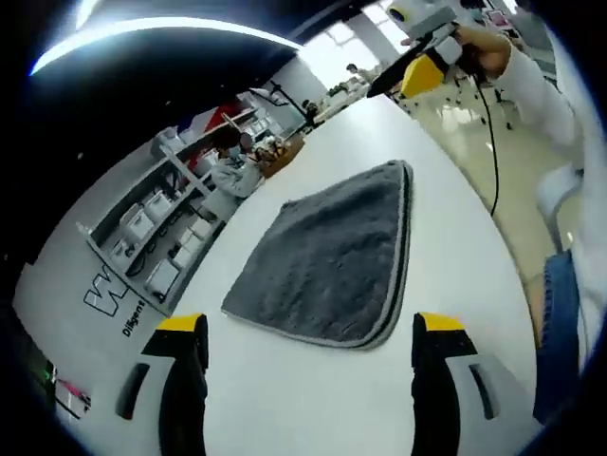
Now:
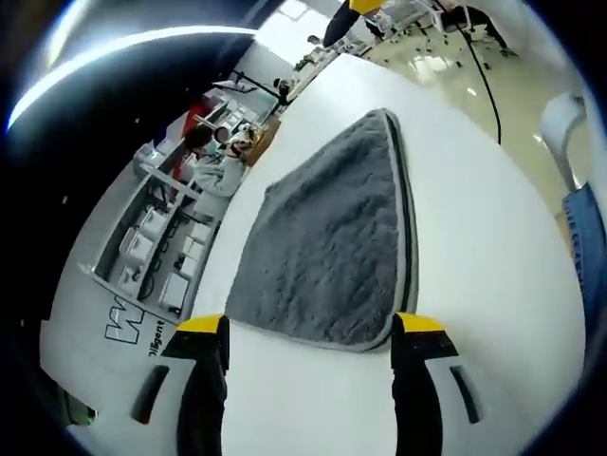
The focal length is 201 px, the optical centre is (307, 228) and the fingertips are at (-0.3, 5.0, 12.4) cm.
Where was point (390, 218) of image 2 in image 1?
[389, 251]
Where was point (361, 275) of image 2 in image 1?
[361, 288]
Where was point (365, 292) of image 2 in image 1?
[361, 301]
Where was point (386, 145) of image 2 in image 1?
[398, 194]
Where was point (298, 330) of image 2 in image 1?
[297, 328]
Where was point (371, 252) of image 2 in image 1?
[371, 273]
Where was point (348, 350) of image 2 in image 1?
[340, 346]
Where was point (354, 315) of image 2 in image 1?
[349, 318]
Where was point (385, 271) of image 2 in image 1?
[380, 288]
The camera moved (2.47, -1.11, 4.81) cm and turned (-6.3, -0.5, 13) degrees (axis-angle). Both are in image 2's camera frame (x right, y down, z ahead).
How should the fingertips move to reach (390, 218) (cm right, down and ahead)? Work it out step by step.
Same point in image 1: (389, 251)
Lens distortion: small
Corrected for the turn = (389, 251) rotated by (6.3, 0.5, -13) degrees = (392, 210)
Disparity in y = 210 - 218 = -8 px, too small to triangulate
Depth by eye: about 16.6 cm
Right of the camera: about 7.3 cm
Down from the camera: about -0.9 cm
Offset = (right, down, depth) - fingertips = (7.3, -0.9, 16.6) - (-0.3, 5.0, 12.4) = (7.6, -5.9, 4.2) cm
Between the fingers? no
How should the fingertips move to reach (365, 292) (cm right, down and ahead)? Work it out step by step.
Same point in image 1: (361, 301)
Lens distortion: too large to triangulate
Depth by eye: about 15.4 cm
Right of the camera: about 4.8 cm
Down from the camera: about 5.2 cm
Offset = (right, down, depth) - fingertips = (4.8, 5.2, 15.4) - (-0.3, 5.0, 12.4) = (5.1, 0.2, 3.0) cm
Between the fingers? no
